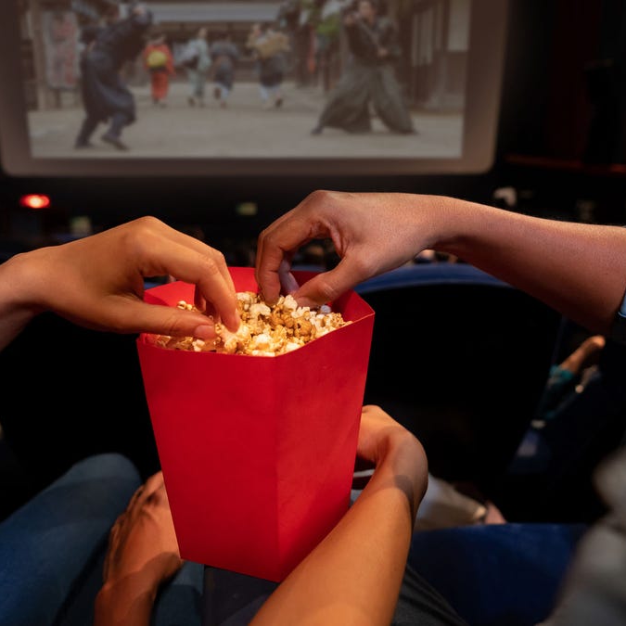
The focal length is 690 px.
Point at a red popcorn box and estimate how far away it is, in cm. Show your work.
Position in the image: (256, 439)
Edge pixels: (238, 572), (296, 274)
Size in the image = √((296 − 238)² + (572 − 274)²) = 304 px
Actual size ≈ 21.0 cm
Distance = focal length × actual size / size in the image = 690 × 21.0 / 304 = 47.7 cm
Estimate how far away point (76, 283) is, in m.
0.56
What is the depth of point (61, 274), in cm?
56.8
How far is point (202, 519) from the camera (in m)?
0.51
